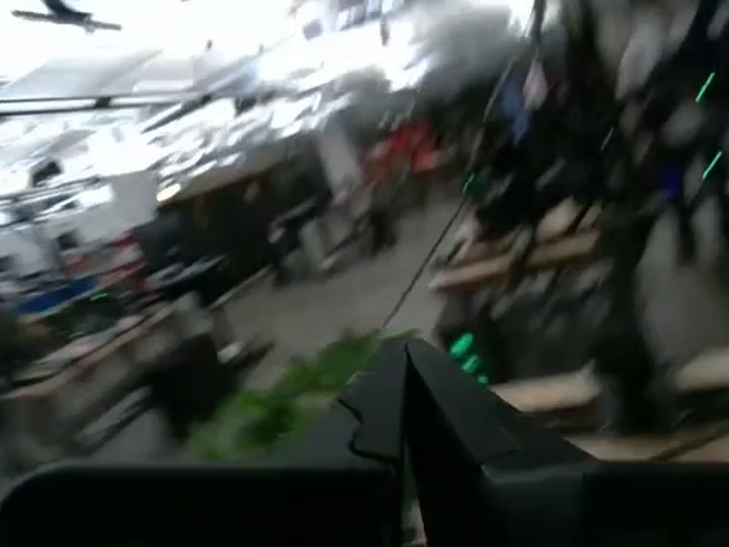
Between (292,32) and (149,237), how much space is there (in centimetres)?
243.2

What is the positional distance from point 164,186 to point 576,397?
4.793 meters

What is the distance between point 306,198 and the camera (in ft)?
18.089

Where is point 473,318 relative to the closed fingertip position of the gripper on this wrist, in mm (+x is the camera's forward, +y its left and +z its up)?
(1999, -455, -172)

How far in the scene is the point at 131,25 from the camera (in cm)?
446.1

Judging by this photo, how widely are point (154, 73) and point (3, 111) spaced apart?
4.295 ft

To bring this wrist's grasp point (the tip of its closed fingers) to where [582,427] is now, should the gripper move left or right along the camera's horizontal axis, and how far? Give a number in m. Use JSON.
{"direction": "right", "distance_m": 0.353}

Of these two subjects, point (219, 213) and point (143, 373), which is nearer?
point (143, 373)

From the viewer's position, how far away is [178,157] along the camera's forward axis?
195.24 inches

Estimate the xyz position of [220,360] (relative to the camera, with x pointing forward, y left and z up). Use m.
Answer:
(4.037, 1.178, -0.717)

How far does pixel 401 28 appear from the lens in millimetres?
4730

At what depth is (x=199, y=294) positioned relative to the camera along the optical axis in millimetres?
4789

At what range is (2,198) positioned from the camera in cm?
426.5

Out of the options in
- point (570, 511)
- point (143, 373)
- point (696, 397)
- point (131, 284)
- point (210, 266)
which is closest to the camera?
point (570, 511)

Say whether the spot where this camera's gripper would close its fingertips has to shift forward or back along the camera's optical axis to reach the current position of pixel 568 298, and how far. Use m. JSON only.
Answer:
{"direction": "forward", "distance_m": 2.834}

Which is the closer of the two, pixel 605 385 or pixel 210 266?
pixel 605 385

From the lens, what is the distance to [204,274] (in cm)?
489.7

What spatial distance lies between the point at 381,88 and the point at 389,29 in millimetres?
544

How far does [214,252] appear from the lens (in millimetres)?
5145

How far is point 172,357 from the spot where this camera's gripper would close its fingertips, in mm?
3871

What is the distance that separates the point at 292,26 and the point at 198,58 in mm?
974

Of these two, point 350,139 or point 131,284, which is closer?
point 131,284

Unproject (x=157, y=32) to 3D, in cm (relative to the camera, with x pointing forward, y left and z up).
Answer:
(455.0, 192.0, 223.1)

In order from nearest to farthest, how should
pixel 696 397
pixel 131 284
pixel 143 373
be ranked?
pixel 696 397 → pixel 143 373 → pixel 131 284

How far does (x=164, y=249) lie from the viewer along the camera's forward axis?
4859 mm

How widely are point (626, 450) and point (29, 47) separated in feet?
17.039

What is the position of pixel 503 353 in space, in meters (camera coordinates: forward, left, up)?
(2.421, -0.686, -0.394)
